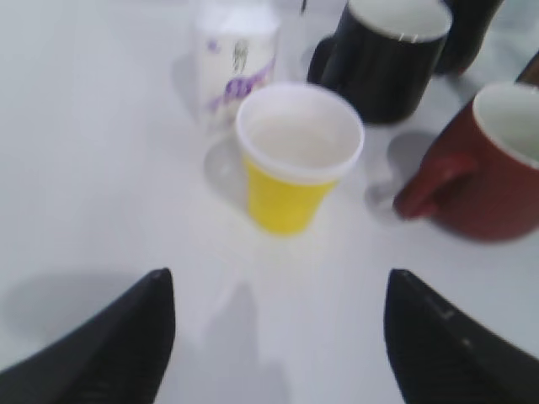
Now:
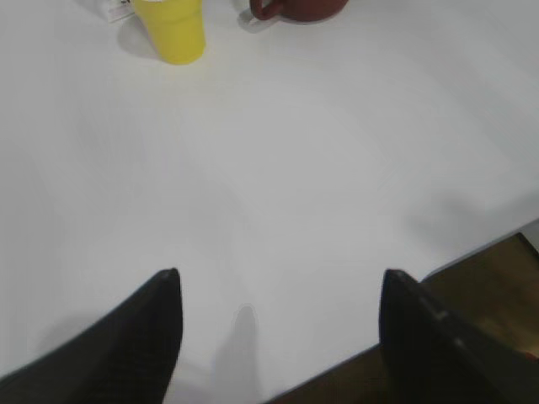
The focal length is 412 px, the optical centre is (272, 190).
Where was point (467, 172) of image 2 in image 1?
out of view
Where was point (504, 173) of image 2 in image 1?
out of view
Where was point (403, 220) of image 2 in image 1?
out of view
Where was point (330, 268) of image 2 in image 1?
out of view
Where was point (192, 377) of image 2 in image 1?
out of view
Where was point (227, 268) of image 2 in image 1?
out of view
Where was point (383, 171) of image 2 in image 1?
out of view
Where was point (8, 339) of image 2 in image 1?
out of view
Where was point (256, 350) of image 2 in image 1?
out of view
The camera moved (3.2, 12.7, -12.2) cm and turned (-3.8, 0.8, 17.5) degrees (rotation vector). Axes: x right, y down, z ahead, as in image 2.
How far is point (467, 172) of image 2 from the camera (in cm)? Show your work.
In image 1: out of view, so can't triangulate
Depth ≈ 32.0 cm
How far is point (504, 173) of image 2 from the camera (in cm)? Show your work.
In image 1: out of view, so can't triangulate
Depth ≈ 31.9 cm
